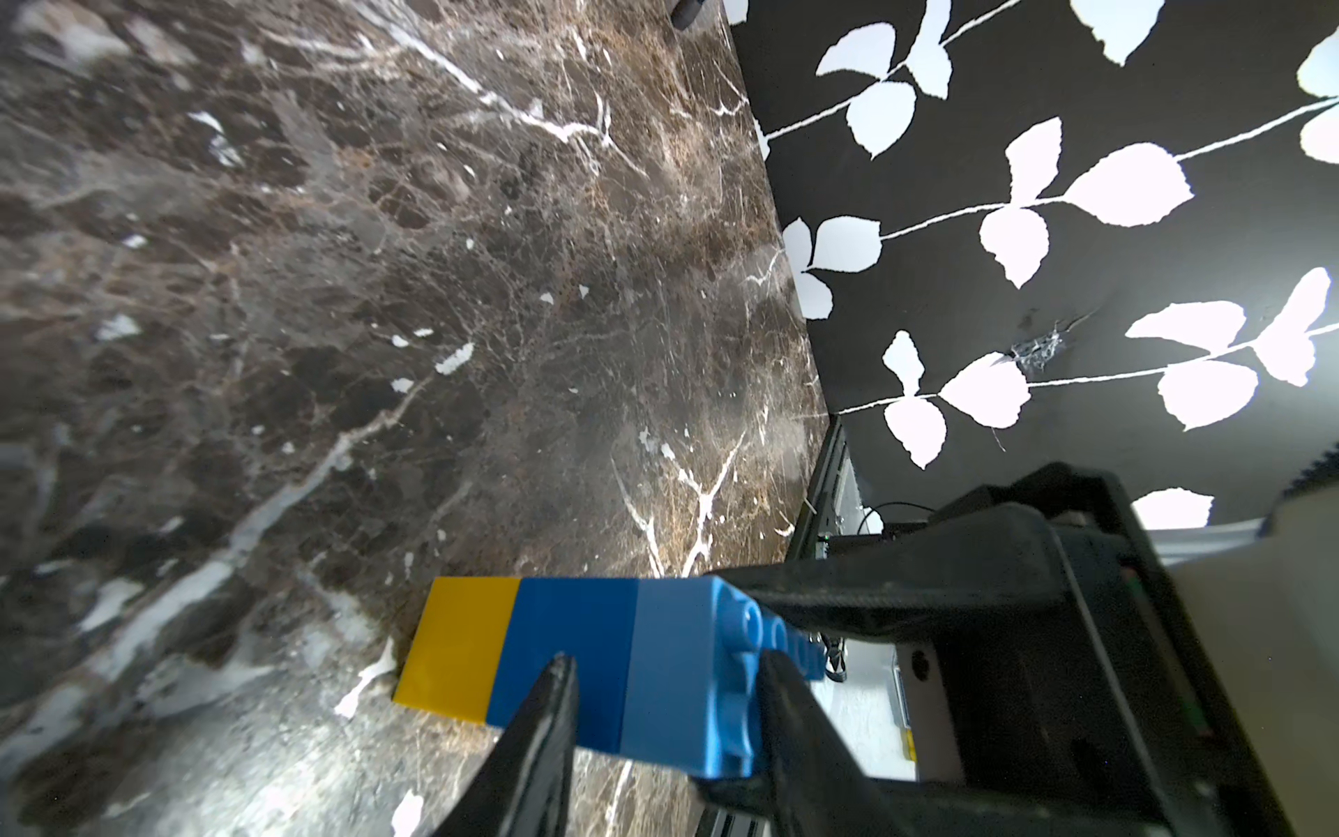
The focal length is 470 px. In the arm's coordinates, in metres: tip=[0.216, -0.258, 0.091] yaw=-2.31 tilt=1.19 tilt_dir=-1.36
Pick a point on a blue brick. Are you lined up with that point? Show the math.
Blue brick: pixel (573, 622)
Spot straight below the gripper: (658, 671)
Gap right in the image ≈ -0.002 m
Gap up in the image ≈ 0.009 m
Image right, in the arm's axes = (cos(yaw), sin(yaw)) = (cos(-2.31), sin(-2.31)) = (-0.674, -0.739)
Image up, in the arm's axes = (-sin(yaw), cos(yaw)) = (0.739, -0.674)
Move = gap right × image right + gap up × image up = -0.002 × (-0.674, -0.739) + 0.009 × (0.739, -0.674) = (0.008, -0.005) m
Target = tip + move = (0.216, -0.258) + (0.008, -0.005) = (0.224, -0.263) m
Distance to move = √(0.008² + (-0.005)²) = 0.009 m
Lined up (within 0.02 m)? 0.009 < 0.02, so yes
